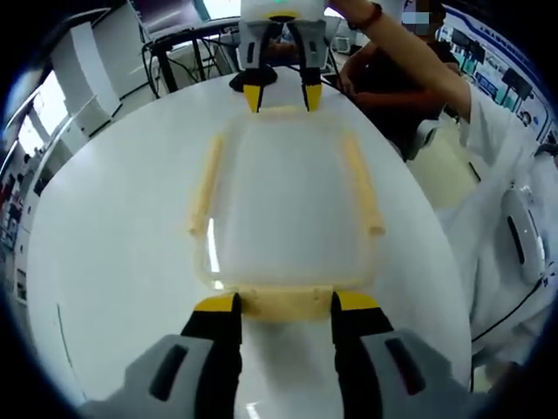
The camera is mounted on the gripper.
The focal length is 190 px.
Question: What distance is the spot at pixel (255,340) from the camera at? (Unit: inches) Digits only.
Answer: 4.0

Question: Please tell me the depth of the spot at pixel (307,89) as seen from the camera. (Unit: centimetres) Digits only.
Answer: 18.4

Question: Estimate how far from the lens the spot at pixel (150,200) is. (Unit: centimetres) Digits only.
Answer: 15.8

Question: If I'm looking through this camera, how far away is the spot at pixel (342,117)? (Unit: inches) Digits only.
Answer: 8.5

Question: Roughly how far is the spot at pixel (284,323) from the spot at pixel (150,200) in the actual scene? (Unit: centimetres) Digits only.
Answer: 17.3

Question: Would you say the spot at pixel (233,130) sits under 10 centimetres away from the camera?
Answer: No

